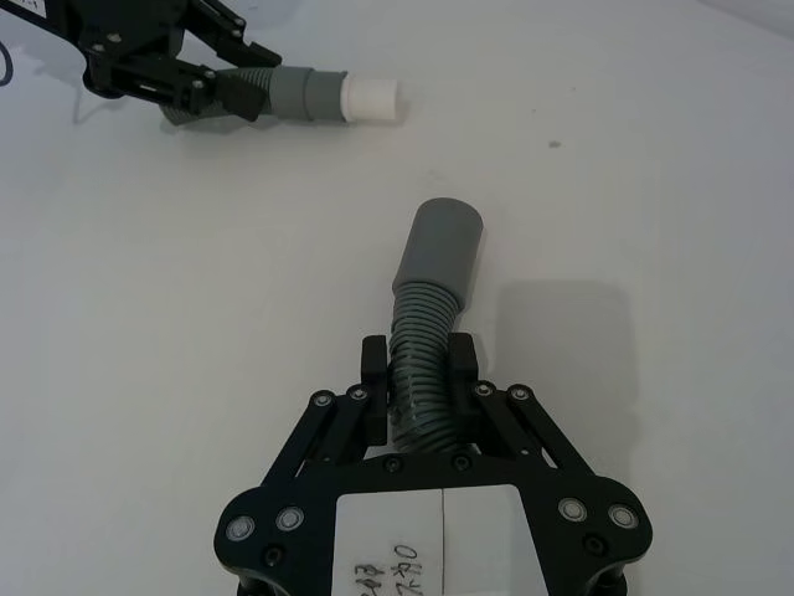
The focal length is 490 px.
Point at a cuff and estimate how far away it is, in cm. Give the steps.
Position in the image: (442, 246)
Opposite edges: (407, 240), (475, 260)
Apparent span = sqrt((475 - 407)^2 + (260 - 240)^2) = 71 px
Real span ≈ 2.6 cm
Depth = focal length * real span / apparent span = 490 * 2.6 / 71 = 17.9 cm
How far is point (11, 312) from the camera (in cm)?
22.3
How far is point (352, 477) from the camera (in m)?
0.113
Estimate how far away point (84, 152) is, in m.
0.277
